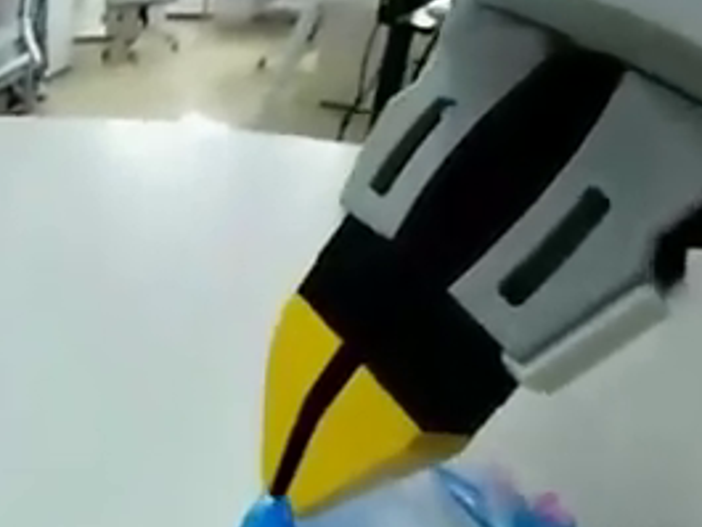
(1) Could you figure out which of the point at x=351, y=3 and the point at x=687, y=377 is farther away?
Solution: The point at x=351, y=3.
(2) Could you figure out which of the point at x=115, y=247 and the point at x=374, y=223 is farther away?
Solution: The point at x=115, y=247.
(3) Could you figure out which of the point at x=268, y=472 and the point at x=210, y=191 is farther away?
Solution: The point at x=210, y=191.
